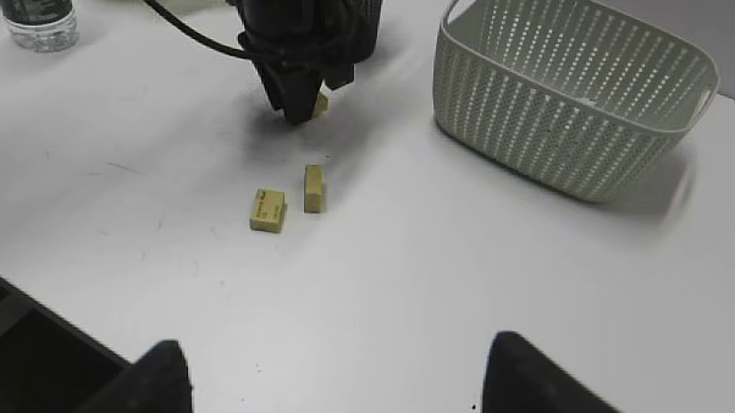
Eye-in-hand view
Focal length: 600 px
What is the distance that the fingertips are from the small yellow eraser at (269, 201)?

Measured at the fingertips, my distance to the small yellow eraser at (269, 201) is 326 millimetres.

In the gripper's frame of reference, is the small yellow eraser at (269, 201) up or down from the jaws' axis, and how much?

The gripper's vertical error to the small yellow eraser at (269, 201), expressed in its own frame, is 70 millimetres down.

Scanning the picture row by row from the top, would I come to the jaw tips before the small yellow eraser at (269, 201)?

No.

